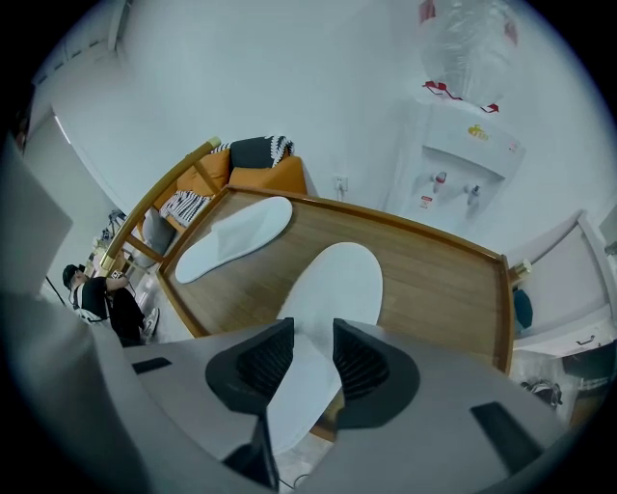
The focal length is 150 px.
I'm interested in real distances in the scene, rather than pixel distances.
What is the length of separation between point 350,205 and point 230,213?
27.0 cm

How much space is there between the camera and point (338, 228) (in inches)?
9.05

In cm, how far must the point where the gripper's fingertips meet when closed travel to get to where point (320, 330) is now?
6.0

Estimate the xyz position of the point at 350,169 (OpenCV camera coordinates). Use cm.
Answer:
(20.8, -41.7, 69.2)

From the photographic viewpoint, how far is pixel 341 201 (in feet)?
2.917

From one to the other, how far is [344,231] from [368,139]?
1.905 feet

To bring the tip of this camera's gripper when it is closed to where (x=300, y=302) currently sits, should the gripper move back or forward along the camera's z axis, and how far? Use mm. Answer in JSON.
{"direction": "forward", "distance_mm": 70}

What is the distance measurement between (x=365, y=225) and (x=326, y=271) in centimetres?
10.1

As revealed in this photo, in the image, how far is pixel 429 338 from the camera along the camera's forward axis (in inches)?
5.01

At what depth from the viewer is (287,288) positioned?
0.195 m

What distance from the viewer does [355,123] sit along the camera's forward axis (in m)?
0.496

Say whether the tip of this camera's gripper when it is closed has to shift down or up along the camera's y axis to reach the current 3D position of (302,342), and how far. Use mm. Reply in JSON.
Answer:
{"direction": "down", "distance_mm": 52}

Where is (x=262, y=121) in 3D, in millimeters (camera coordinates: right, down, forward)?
(-284, -751, 668)

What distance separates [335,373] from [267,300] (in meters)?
0.125

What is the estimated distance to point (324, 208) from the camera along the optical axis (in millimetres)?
258

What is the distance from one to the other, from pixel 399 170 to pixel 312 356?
1.896 ft

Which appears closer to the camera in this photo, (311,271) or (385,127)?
(311,271)

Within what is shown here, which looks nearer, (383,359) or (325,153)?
(383,359)

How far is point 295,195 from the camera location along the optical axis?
0.928 feet

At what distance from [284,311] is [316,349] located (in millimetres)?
61

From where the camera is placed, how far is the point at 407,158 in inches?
12.44

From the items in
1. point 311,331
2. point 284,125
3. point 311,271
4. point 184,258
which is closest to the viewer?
point 311,331

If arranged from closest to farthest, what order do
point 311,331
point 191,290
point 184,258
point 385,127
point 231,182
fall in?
point 311,331, point 191,290, point 184,258, point 385,127, point 231,182

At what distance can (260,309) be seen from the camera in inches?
7.34

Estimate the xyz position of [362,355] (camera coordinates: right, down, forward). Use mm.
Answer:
(30, 61, 69)

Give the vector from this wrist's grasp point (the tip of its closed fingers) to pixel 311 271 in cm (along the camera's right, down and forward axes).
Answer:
(0.8, -2.2, 8.7)

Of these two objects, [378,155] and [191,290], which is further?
[378,155]
